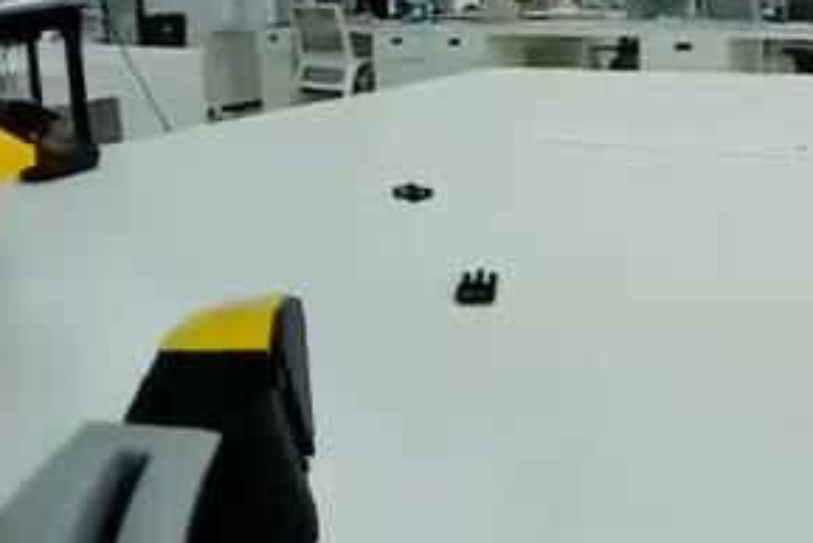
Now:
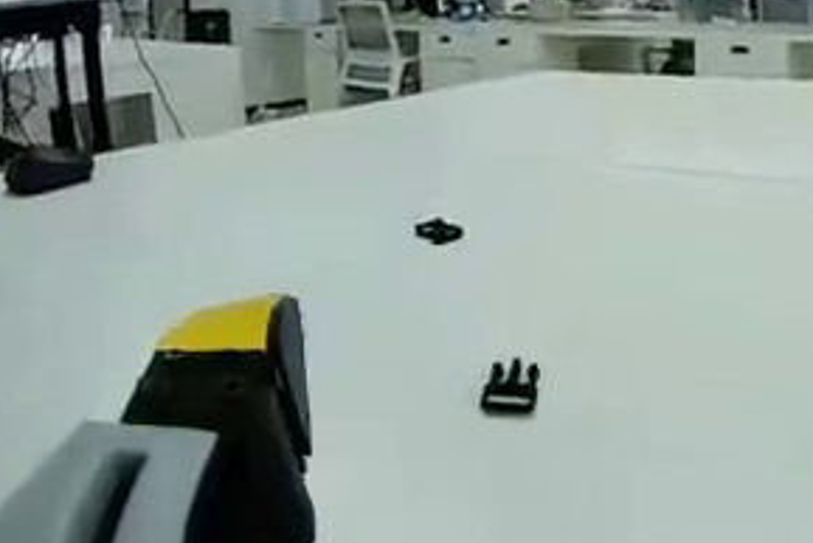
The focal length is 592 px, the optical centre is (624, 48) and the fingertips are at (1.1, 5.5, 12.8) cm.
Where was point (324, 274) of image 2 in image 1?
[316, 256]
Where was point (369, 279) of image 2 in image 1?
[357, 252]
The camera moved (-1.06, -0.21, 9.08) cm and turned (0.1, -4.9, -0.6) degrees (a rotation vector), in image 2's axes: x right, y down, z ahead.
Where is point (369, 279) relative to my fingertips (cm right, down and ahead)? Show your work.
Same point in image 1: (357, 252)
Lens distortion: too large to triangulate
Depth ≈ 28.8 cm
Right of the camera ≈ -14.1 cm
Down from the camera ≈ 12.8 cm
Offset = (right, down, depth) - fingertips = (-14.1, 12.8, 28.8) - (1.1, 5.5, 12.8) = (-15.2, 7.3, 16.0) cm
Is that point where the fingertips would close? no
